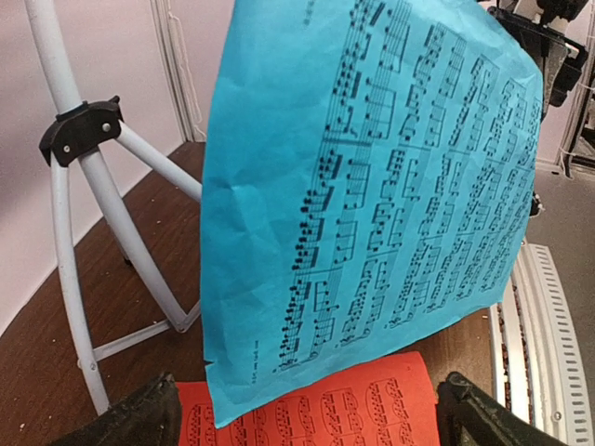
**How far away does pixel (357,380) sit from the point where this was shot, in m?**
0.297 meters

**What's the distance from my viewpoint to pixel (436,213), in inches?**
5.5 inches

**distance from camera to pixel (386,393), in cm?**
28.2 centimeters

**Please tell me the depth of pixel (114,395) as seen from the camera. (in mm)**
286 millimeters

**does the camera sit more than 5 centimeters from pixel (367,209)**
Yes

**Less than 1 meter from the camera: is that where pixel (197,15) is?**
Yes

